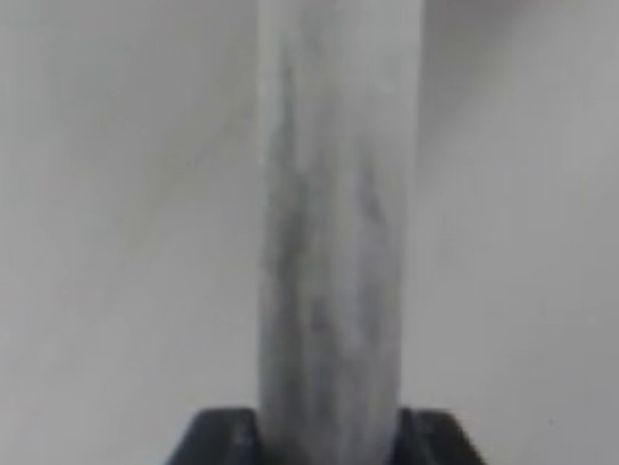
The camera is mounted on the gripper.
Between the spot at pixel (307, 418) and the spot at pixel (103, 432), the one lying at greater depth is the spot at pixel (103, 432).
From the viewpoint, the spot at pixel (459, 302) is farther than the spot at pixel (354, 5) by approximately 178 mm.
In this image, the depth of the spot at pixel (583, 69) is roughly 272 mm.
